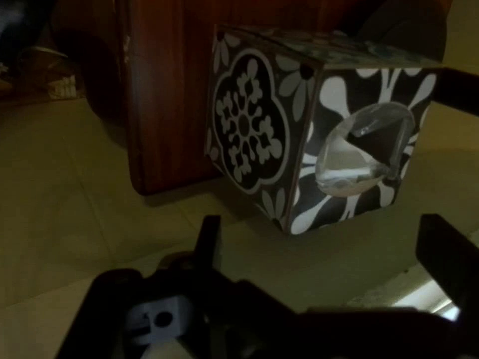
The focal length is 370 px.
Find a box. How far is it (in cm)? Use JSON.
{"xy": [319, 100], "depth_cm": 20.0}
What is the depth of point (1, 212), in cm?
39.2
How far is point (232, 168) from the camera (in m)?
0.286
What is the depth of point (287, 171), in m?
0.227
